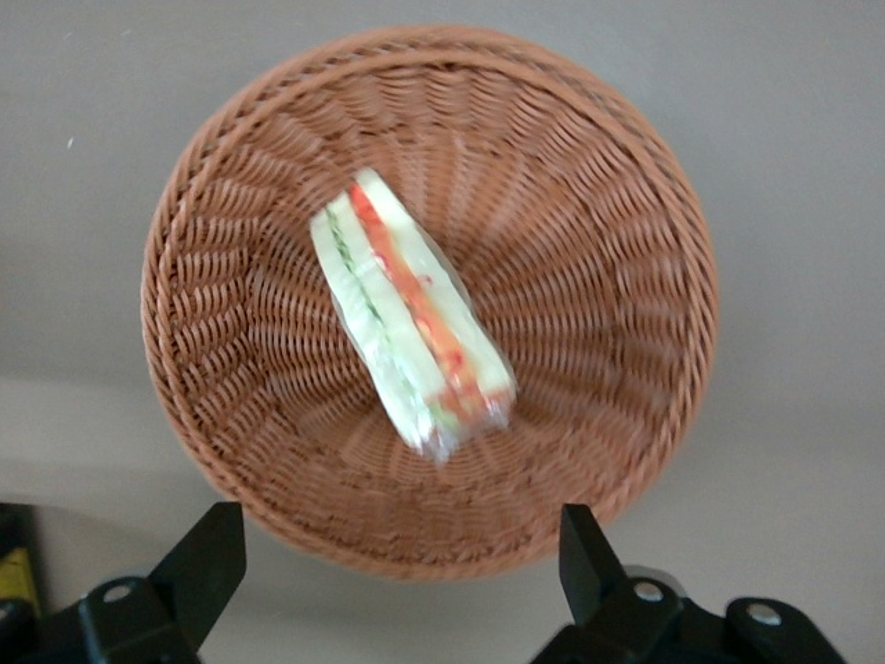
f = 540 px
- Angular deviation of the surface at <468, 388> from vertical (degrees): 61
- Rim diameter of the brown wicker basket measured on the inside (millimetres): 272
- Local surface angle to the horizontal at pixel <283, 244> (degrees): 8
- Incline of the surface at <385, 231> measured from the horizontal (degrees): 49
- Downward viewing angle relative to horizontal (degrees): 73
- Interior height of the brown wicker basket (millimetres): 46
